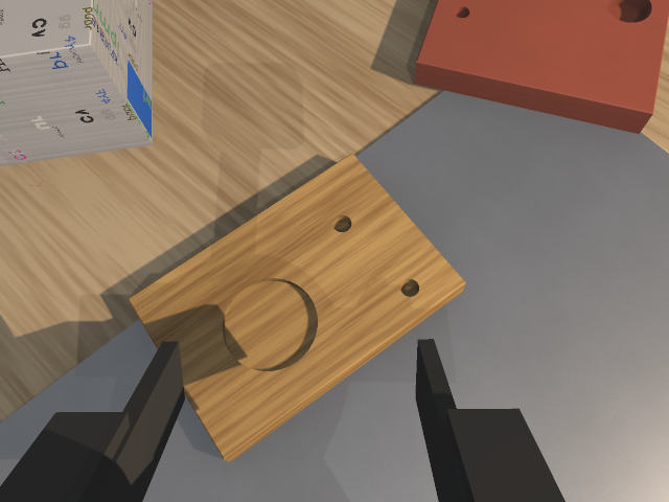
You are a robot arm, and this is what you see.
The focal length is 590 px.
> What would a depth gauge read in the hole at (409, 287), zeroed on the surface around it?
0.008 m
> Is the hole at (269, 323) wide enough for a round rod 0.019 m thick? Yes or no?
Yes
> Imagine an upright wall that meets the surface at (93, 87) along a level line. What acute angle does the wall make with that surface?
0°
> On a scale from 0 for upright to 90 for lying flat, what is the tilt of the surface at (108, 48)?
0°
